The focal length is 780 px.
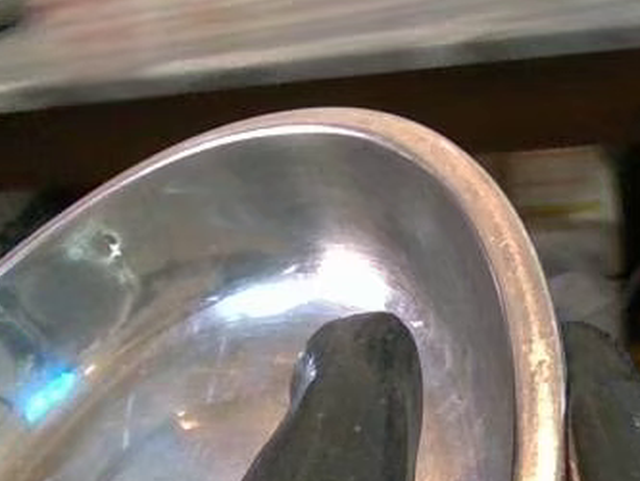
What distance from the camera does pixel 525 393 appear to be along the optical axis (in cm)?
7.6

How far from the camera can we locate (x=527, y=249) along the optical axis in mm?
98

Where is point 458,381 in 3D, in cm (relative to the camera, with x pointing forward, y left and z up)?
(11.8, -2.2, -2.2)

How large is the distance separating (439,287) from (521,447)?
0.193 feet

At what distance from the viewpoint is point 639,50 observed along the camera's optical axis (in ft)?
1.60

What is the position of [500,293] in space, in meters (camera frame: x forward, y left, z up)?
(0.091, -0.022, -0.006)

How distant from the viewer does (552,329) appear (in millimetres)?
82

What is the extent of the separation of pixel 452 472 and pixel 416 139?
5.3cm

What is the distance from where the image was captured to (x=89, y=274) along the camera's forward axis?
18.8cm

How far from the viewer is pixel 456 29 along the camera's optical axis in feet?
1.73

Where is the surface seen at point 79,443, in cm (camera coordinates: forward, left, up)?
(18.4, 5.5, -4.7)

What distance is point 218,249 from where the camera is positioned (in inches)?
7.06

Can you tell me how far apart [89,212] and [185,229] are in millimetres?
23

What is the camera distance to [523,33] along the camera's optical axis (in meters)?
0.50

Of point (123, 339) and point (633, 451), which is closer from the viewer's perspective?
point (633, 451)

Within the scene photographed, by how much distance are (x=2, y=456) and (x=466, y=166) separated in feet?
0.43

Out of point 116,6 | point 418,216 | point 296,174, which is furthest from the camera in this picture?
point 116,6

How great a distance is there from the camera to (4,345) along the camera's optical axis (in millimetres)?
189

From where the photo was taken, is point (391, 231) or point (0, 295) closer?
point (391, 231)

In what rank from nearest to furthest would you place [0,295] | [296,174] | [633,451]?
[633,451] < [296,174] < [0,295]

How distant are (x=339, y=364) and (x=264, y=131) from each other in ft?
0.28

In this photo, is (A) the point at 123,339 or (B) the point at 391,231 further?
(A) the point at 123,339
